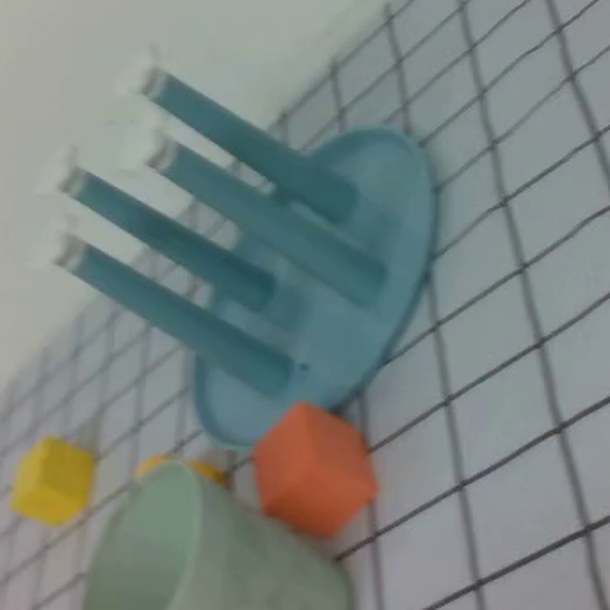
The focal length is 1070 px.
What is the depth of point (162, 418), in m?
0.60
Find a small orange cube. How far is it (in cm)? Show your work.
Location: (315, 468)
Edge pixels: (270, 430), (357, 517)
Apparent size = sqrt((357 - 270)^2 + (517 - 430)^2) = 123 px
Physical size ≈ 4.8 cm
Distance from the camera = focal length * physical size / apparent size = 1070 * 4.8 / 123 = 41.8 cm
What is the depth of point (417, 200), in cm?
48.7
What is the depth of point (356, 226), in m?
0.52
